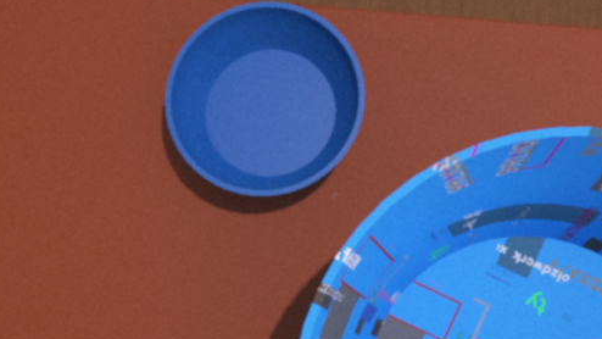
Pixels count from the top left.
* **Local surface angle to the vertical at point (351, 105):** 24 deg
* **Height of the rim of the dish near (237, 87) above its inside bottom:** 2.5 cm
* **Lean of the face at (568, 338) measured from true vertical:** 90 deg
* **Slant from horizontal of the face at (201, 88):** 57 deg
